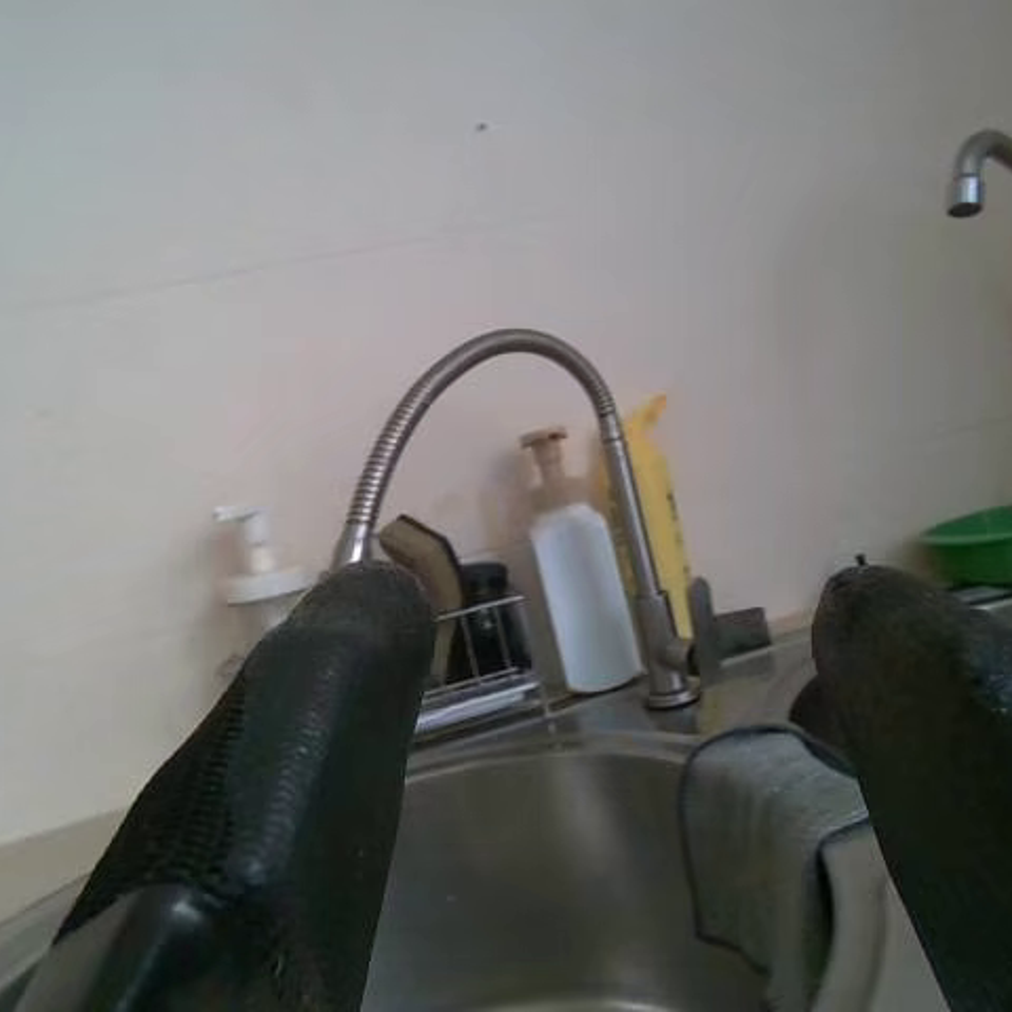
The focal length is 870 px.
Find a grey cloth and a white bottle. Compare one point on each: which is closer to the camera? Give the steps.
Grey cloth: at (764, 806), depth ≈ 40.1 cm
White bottle: at (572, 538), depth ≈ 61.3 cm
Depths: 40.1 < 61.3
Closer to the camera: grey cloth
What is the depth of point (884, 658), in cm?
8.5
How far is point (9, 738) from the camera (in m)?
0.570
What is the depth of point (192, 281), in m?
0.611
